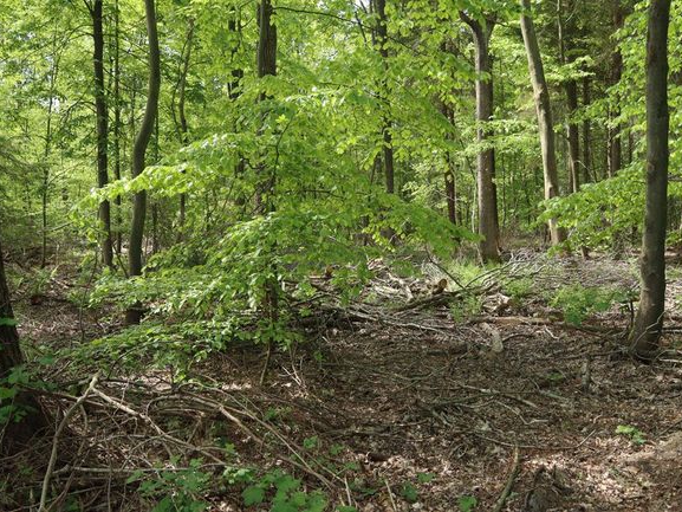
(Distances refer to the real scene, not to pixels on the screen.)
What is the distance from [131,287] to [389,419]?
9.30 feet

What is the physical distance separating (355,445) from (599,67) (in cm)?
1752

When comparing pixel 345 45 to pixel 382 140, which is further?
pixel 345 45

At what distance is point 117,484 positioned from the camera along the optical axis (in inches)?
130

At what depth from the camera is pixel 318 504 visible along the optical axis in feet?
9.07

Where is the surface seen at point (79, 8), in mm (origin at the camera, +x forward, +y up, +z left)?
(10996, 5193, 5495)

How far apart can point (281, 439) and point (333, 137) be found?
3.30m

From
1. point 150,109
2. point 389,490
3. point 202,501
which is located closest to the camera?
point 202,501

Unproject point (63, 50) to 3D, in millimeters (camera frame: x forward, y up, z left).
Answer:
(12554, 4943, 6680)

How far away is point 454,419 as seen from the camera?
4980 mm

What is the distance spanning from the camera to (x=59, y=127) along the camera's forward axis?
12.2 metres

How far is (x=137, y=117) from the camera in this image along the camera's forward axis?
49.0 feet

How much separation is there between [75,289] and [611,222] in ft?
30.8

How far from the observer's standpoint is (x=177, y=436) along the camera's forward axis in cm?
410

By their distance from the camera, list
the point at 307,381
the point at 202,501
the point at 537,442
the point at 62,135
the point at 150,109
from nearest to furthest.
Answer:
the point at 202,501 < the point at 537,442 < the point at 307,381 < the point at 150,109 < the point at 62,135

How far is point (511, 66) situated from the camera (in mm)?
15668

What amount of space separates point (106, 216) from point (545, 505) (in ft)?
31.1

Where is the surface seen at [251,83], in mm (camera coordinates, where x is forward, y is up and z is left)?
(5573, 1813, 947)

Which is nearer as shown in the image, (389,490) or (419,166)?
(389,490)

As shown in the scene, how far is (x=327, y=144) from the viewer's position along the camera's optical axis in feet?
18.5

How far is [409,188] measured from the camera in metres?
22.0

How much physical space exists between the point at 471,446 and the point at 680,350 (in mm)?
3145

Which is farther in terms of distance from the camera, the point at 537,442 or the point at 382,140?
the point at 382,140
